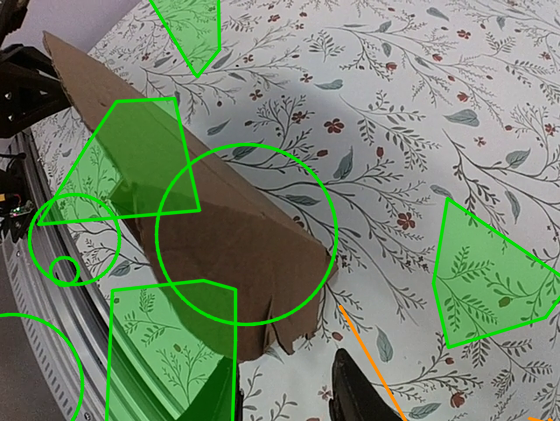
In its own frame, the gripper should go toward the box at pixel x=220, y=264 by 15 mm to the left and 49 mm up.
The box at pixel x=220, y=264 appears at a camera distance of 64 mm.
